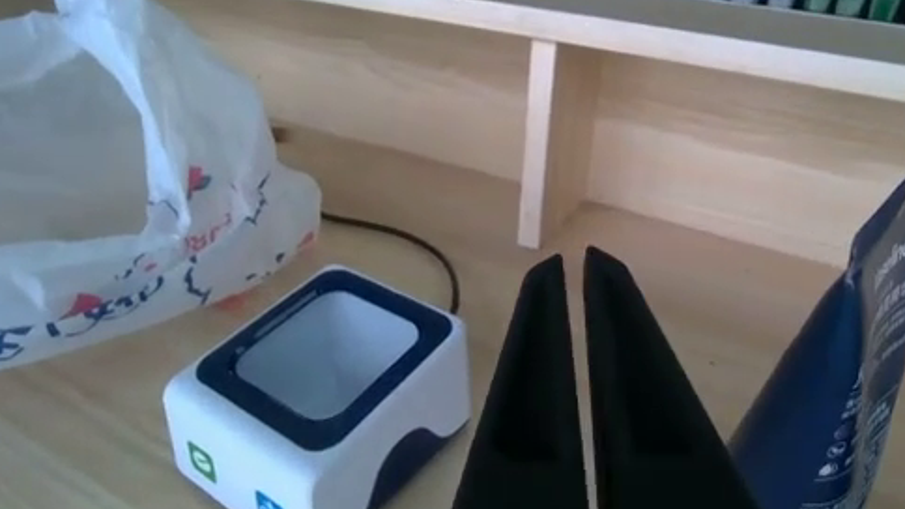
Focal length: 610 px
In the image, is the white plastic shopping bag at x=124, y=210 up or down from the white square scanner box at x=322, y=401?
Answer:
Up.
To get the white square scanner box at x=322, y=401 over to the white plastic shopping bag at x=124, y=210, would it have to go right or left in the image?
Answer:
Left.
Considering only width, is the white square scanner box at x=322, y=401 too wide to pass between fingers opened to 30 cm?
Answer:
No.
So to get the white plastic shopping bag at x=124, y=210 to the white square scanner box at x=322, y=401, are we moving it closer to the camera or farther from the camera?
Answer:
Closer.
